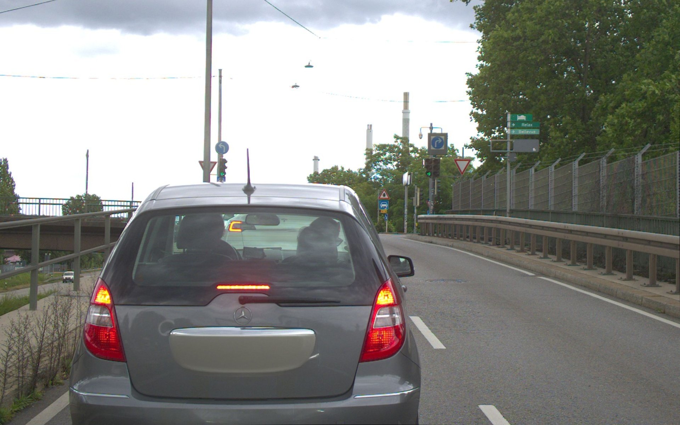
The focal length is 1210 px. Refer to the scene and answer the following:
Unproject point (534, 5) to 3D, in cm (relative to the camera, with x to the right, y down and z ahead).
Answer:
(607, -622, 3750)

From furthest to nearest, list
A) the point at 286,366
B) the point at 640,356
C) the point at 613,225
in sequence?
the point at 613,225 → the point at 640,356 → the point at 286,366

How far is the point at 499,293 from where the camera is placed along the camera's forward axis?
18.5 m

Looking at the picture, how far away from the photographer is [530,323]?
1424cm

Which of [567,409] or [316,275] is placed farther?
[567,409]

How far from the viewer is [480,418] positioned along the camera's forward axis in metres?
8.34

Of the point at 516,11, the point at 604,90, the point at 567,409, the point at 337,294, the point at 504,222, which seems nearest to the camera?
the point at 337,294

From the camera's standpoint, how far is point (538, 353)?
38.6 feet

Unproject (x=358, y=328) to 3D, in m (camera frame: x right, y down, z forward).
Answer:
(0.10, 0.57, 5.76)

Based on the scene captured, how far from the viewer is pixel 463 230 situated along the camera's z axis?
134ft

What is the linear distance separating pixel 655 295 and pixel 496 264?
984cm

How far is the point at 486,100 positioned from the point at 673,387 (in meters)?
33.3

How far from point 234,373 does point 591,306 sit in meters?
11.7

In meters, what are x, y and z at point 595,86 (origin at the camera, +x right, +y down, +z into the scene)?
(7.84, -3.67, 36.86)

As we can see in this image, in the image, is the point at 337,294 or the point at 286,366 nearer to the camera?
the point at 286,366

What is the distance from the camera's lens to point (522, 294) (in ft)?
60.9

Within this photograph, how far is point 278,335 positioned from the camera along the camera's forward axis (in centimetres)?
572

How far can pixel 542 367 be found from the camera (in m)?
10.7

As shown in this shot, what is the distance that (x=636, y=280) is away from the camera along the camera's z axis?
64.0 ft

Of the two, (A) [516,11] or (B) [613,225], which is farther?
(A) [516,11]

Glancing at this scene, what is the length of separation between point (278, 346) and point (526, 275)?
17801mm

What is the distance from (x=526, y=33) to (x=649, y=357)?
27.5 m

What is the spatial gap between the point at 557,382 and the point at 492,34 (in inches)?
1365
